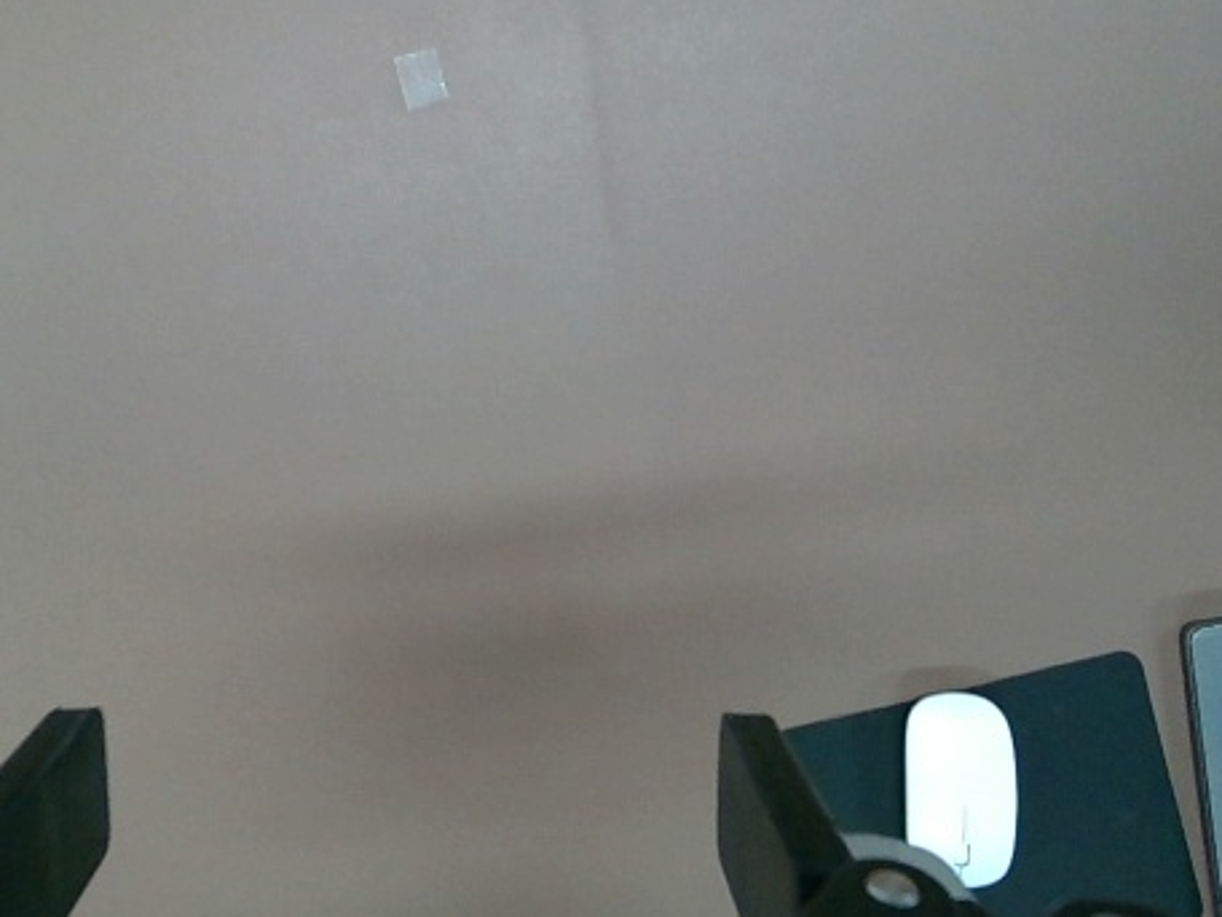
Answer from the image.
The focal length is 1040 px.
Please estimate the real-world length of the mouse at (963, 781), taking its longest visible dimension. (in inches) Around 4.0 in, longest side.
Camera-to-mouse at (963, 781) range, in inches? Its depth is about 22.0 in.
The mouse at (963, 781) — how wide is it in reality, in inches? Approximately 2.2 in.
